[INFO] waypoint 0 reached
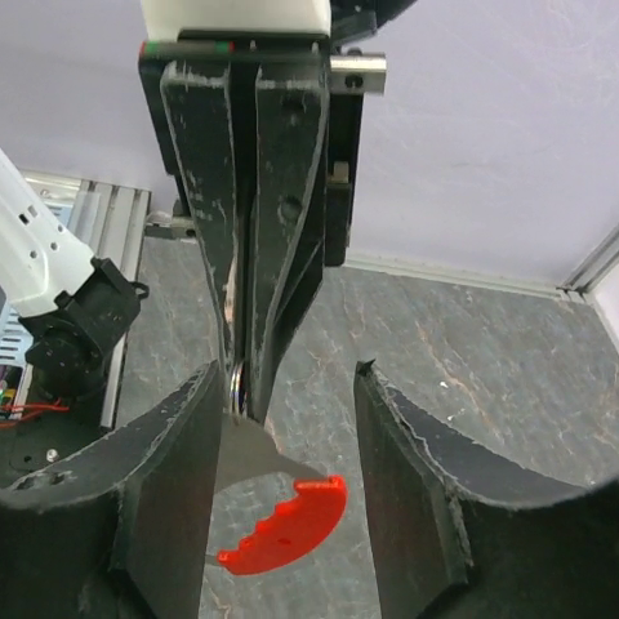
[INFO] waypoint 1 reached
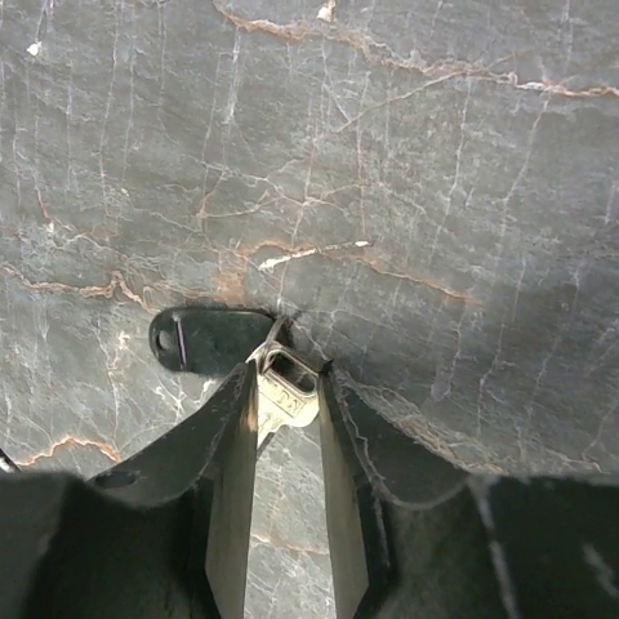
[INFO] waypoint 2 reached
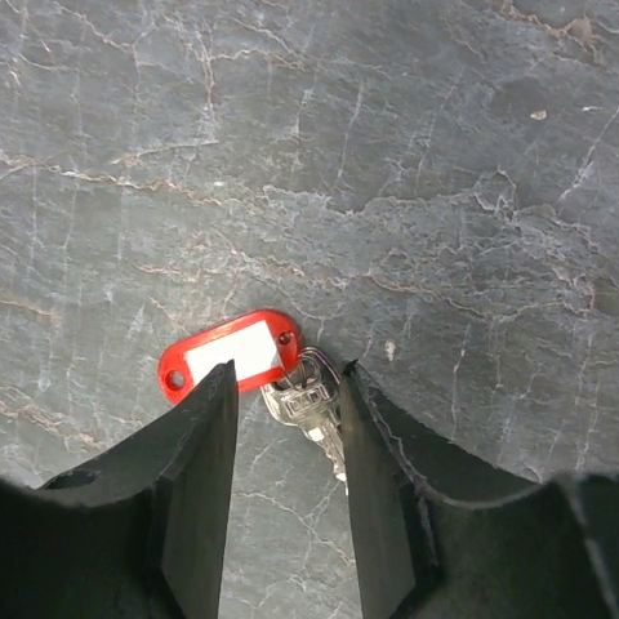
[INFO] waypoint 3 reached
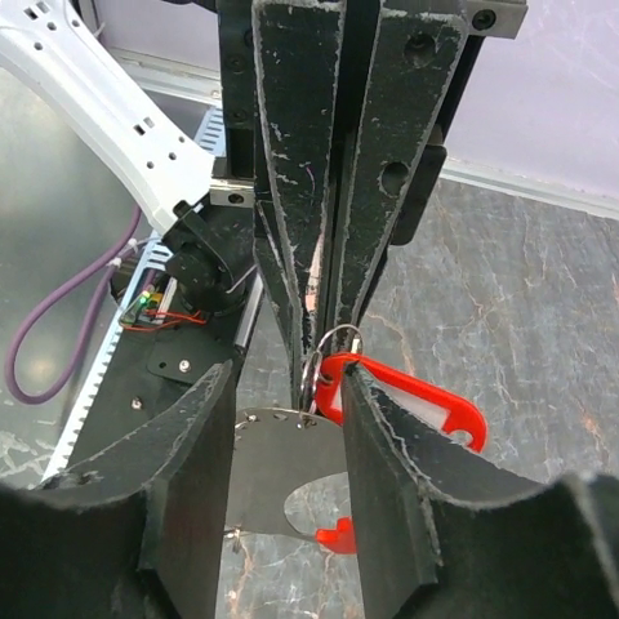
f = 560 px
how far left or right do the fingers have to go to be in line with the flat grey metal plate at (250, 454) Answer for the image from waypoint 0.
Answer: For the fingers to line up with the flat grey metal plate at (250, 454), the hand should shift 1.5 centimetres left.
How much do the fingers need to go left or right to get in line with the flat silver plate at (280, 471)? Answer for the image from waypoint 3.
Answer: The TCP must translate sideways to align with the flat silver plate at (280, 471), by 0.3 centimetres left.
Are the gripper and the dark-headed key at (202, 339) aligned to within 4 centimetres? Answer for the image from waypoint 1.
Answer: yes
